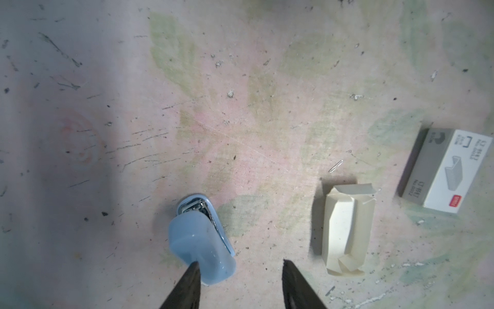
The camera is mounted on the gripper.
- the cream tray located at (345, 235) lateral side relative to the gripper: right
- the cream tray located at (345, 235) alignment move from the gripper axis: 0.092 meters to the right / 0.028 meters down
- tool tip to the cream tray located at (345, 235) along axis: 0.047 meters
